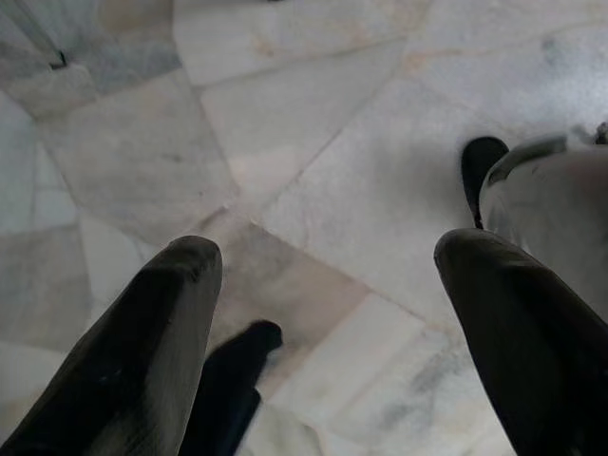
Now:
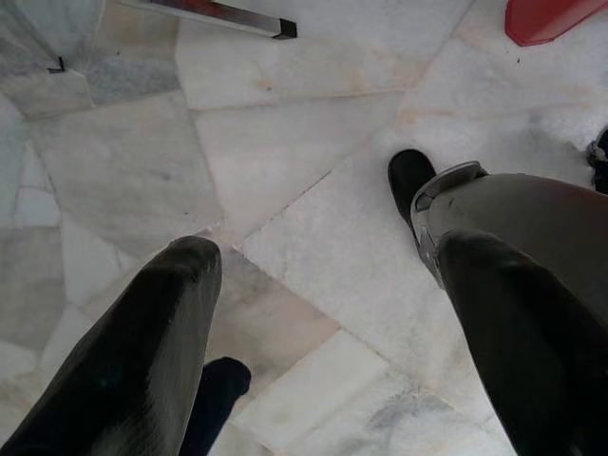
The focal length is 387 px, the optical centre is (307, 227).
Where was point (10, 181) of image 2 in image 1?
[27, 185]
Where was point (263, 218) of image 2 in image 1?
[279, 187]
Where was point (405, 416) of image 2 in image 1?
[447, 376]
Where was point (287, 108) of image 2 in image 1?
[290, 71]
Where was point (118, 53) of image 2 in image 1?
[116, 40]
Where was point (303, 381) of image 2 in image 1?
[338, 351]
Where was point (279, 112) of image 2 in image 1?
[283, 76]
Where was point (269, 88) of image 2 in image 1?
[269, 53]
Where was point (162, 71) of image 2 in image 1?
[162, 51]
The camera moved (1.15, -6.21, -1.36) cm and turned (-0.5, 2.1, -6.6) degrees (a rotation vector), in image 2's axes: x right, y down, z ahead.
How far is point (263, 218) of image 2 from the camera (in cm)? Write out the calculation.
In image 1: (279, 187)
Lens distortion: small
With the camera's turn undone = (279, 187) rotated by (0.5, -2.1, 6.6) degrees = (270, 180)
Shift in y = 180 − 218 = -38 px
Pixels from centre = 180 − 227 = -47 px
Depth = (focal length × move down − pixels from centre × move ahead) ÷ shift = (387 × (-6.21) − (-47) × (-1.36)) ÷ (-38) = (-2403.27 − 63.92) ÷ (-38) = -2467.19 ÷ (-38) = 64.9 cm
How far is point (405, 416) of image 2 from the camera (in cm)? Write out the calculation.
In image 1: (447, 376)
Lens distortion: small
With the camera's turn undone = (447, 376) rotated by (0.5, -2.1, 6.6) degrees = (413, 384)
Shift in y = 384 − 416 = -32 px
Pixels from centre = 384 − 227 = 157 px
Depth = (focal length × move down − pixels from centre × move ahead) ÷ shift = (387 × (-6.21) − 157 × (-1.36)) ÷ (-32) = (-2403.27 − (-213.52)) ÷ (-32) = -2189.75 ÷ (-32) = 68.4 cm
